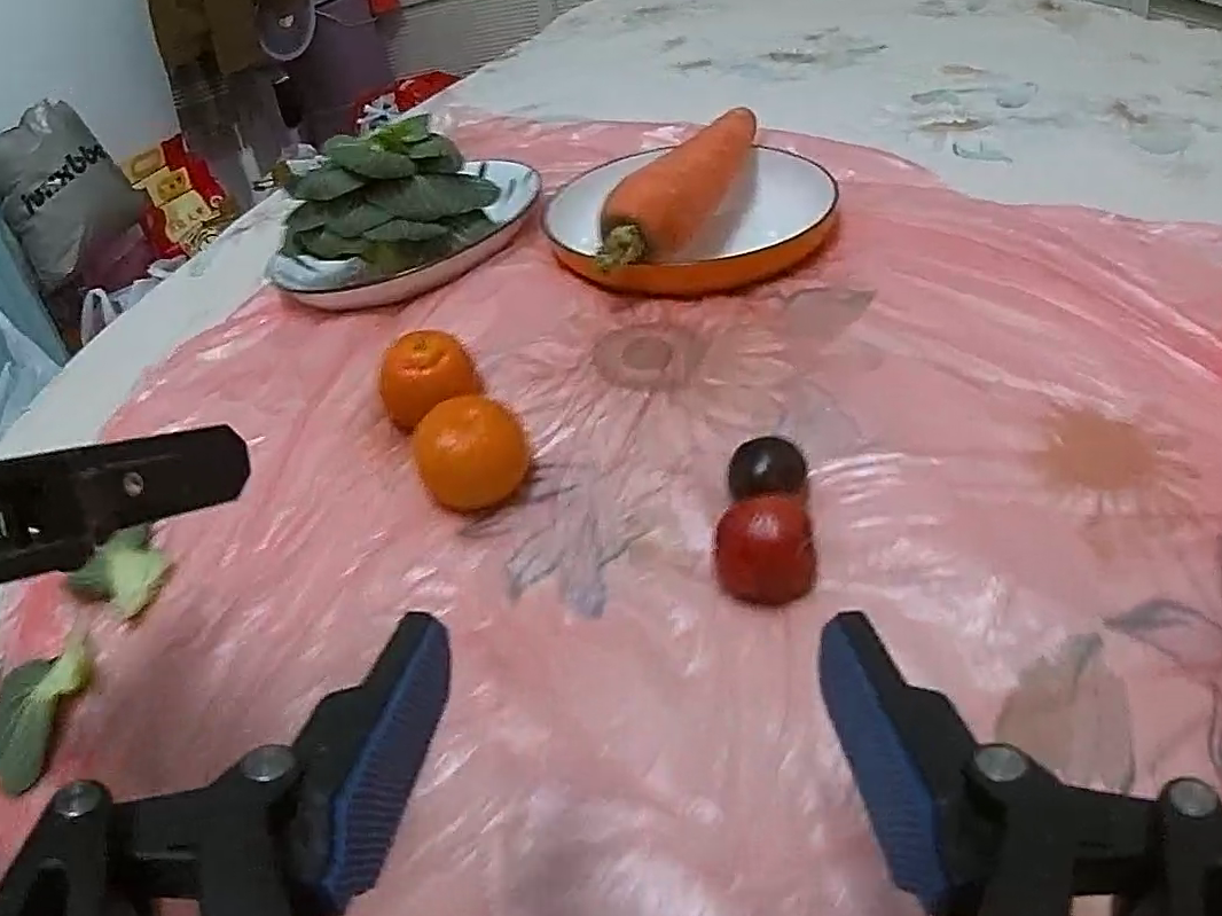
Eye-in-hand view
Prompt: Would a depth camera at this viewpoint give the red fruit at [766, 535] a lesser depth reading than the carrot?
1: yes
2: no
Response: 1

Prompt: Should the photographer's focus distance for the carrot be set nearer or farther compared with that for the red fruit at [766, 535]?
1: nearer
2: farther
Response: 2

